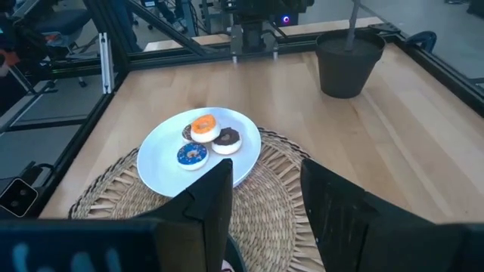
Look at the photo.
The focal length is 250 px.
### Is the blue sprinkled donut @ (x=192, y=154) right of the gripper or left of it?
left

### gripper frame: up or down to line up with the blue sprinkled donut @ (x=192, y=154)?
down

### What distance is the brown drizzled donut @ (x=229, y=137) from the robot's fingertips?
291 millimetres

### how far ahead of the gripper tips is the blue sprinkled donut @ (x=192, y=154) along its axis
250 millimetres

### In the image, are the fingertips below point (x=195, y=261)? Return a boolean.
false

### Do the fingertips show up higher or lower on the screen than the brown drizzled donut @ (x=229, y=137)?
lower

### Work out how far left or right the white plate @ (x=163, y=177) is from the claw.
130 millimetres to the left

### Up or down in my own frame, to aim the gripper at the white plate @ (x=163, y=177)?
down

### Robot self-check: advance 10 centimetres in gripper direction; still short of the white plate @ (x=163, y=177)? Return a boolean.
true

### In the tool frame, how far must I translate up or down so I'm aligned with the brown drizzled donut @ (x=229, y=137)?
85 millimetres down

